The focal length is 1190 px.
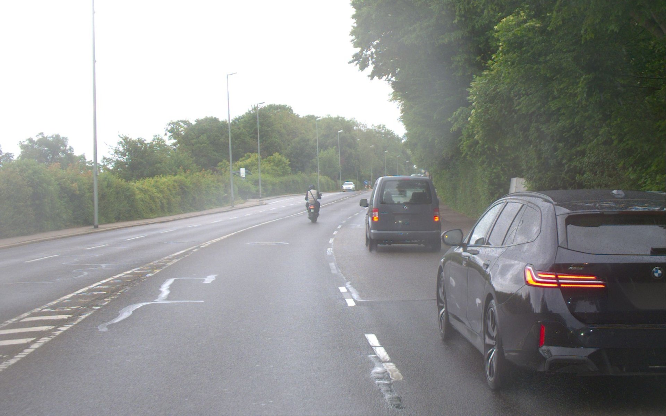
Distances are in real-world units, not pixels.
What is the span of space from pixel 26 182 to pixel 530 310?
3820cm

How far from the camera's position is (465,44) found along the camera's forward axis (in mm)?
53608

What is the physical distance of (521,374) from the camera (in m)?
7.53

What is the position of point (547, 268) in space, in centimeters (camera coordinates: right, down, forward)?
(138, 41, 758)

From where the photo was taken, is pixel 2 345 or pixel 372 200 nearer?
pixel 2 345

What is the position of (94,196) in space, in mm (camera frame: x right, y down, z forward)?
(-10725, -342, 53900)

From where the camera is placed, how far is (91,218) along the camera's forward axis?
5394cm

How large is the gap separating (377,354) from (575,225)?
3.56 metres

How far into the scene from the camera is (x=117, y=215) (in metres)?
57.1

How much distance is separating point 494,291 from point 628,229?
36.8 inches

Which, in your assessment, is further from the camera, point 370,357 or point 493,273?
point 370,357

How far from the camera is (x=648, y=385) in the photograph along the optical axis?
7.36m

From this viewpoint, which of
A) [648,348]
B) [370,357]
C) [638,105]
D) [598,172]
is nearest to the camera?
[648,348]

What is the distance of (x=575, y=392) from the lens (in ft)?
24.5

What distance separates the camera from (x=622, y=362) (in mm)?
7549

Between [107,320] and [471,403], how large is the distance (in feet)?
20.2

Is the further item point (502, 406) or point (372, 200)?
point (372, 200)

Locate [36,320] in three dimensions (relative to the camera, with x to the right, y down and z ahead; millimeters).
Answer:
(-3279, 1295, 13258)

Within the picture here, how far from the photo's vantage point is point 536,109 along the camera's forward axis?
28388 mm

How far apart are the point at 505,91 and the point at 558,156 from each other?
2272 mm

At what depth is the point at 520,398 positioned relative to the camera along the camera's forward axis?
25.0 feet

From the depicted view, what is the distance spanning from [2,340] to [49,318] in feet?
6.27

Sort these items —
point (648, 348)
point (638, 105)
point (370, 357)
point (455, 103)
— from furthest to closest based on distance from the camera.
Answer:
point (455, 103)
point (638, 105)
point (370, 357)
point (648, 348)
